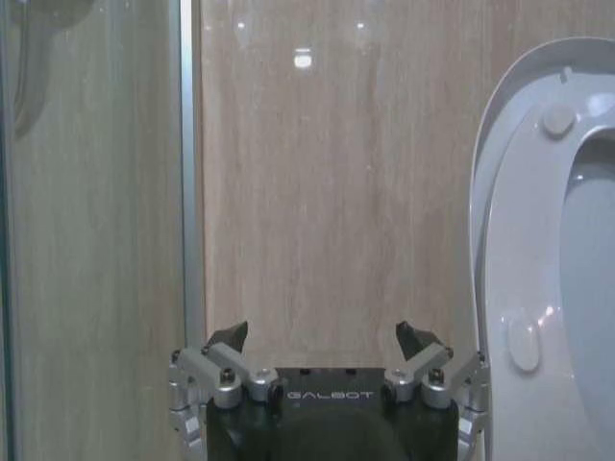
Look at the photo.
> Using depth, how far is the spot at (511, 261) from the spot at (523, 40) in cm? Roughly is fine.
47
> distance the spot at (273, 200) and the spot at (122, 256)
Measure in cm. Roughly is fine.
31
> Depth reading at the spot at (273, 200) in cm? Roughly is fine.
63
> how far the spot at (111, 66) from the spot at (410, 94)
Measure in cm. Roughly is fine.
61
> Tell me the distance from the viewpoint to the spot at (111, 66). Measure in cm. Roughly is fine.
64
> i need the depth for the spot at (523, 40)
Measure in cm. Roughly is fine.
62
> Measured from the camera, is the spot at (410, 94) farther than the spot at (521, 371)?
yes
